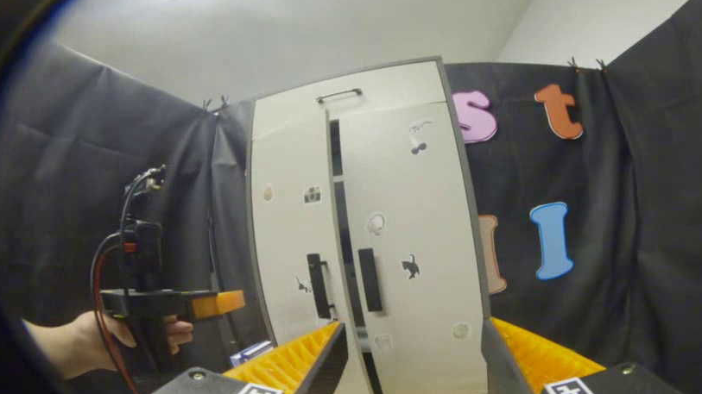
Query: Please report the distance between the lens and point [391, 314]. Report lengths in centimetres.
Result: 52.1cm or so.
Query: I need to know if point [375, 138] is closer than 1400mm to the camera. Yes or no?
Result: Yes
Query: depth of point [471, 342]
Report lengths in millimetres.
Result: Around 454mm.
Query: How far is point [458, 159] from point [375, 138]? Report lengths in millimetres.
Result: roughly 192mm
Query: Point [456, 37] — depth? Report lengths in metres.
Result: Maybe 2.046m.
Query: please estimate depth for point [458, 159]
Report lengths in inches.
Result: Close to 21.5in.
